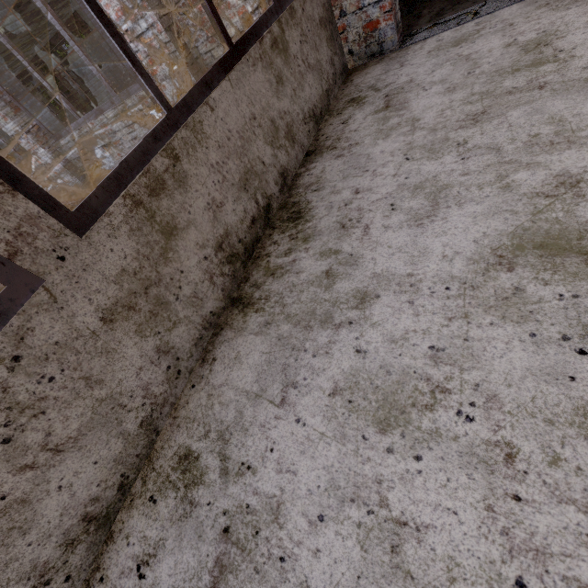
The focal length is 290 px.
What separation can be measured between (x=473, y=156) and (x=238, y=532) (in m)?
2.07

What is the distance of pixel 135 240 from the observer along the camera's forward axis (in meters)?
1.32

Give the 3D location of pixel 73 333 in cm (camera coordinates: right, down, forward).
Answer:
(-85, 15, 113)

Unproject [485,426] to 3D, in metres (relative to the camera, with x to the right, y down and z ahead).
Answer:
(0.60, 0.41, 0.92)

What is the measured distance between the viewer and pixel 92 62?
431 cm

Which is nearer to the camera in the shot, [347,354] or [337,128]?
[347,354]

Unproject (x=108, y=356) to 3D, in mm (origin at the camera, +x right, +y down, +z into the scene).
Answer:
(-785, 267, 1246)

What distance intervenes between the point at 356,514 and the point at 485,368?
2.11 feet

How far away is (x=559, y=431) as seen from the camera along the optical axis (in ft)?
2.76

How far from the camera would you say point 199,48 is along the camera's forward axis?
350 cm

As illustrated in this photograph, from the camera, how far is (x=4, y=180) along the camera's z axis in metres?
0.97

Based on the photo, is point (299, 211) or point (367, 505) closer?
point (367, 505)

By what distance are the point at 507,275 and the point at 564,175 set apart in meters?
0.59

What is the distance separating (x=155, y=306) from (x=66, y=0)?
1715 cm

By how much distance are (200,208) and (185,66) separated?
308cm

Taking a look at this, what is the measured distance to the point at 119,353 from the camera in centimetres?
128

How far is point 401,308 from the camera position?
128 centimetres

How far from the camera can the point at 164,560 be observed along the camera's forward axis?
1.11 metres

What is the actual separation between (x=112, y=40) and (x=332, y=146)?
1559 mm

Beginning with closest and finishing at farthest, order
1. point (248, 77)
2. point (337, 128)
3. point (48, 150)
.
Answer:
point (248, 77)
point (337, 128)
point (48, 150)

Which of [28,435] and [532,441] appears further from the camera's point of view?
[28,435]

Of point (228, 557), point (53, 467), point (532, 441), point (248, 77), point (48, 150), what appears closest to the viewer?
point (532, 441)

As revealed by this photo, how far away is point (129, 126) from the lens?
4922 millimetres
